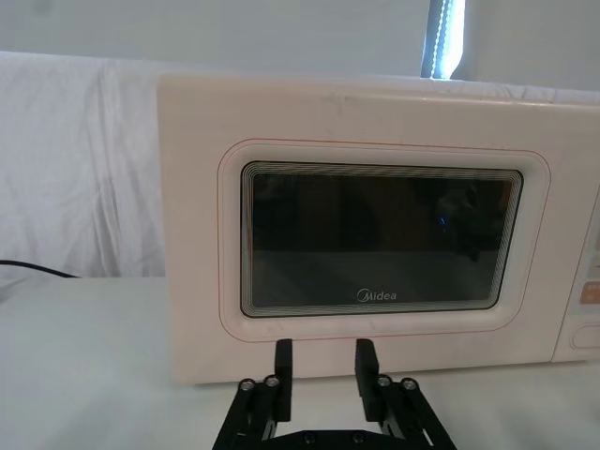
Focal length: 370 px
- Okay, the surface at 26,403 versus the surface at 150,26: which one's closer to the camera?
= surface at 26,403
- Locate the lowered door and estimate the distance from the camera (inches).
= Lowered door not found.
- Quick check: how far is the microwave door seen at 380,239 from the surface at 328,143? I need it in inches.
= 3.5
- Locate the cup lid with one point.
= Not in this picture.
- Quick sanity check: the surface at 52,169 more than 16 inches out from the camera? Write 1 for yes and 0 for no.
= 1
